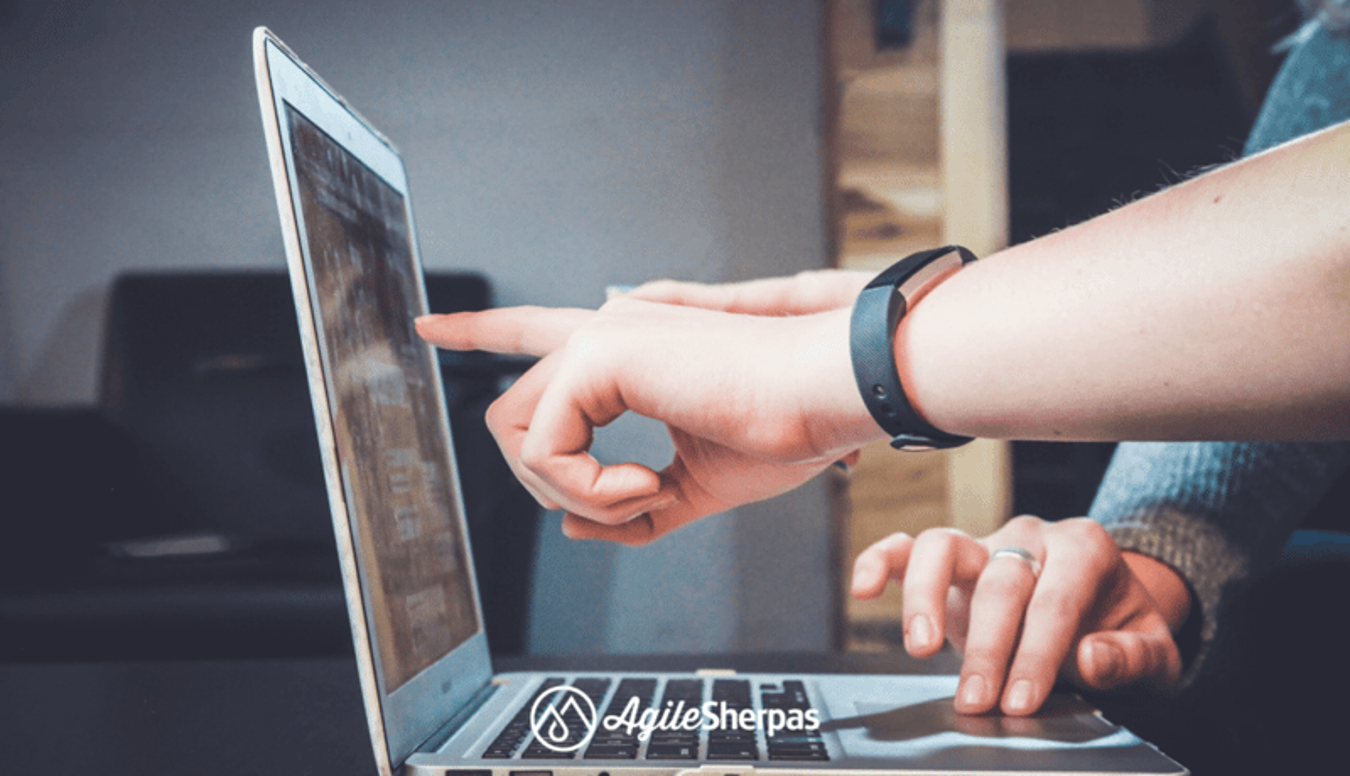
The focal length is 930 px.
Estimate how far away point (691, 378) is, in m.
0.30
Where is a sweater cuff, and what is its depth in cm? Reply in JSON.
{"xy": [1192, 567], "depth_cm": 39.6}
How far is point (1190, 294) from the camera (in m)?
0.23
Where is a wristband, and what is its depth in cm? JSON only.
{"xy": [883, 348], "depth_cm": 27.7}
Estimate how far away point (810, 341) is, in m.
0.29
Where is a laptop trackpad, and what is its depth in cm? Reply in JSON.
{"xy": [952, 731], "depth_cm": 30.4}
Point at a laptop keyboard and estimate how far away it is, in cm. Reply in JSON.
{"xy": [669, 727], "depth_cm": 30.1}
